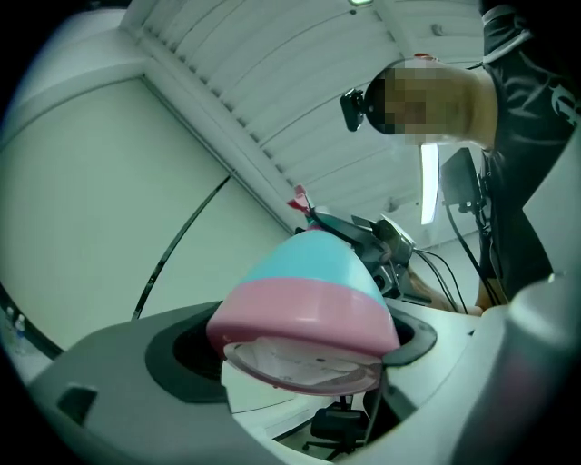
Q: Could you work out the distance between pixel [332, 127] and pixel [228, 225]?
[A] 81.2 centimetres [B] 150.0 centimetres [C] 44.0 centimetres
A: [B] 150.0 centimetres
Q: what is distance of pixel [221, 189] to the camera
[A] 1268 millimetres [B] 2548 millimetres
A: [A] 1268 millimetres
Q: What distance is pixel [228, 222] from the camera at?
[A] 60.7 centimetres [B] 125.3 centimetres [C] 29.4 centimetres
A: [B] 125.3 centimetres
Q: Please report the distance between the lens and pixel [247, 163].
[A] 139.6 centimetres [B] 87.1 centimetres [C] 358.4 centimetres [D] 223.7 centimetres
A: [A] 139.6 centimetres
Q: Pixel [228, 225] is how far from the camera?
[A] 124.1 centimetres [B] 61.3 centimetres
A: [A] 124.1 centimetres
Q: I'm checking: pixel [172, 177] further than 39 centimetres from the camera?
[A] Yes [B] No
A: [A] Yes
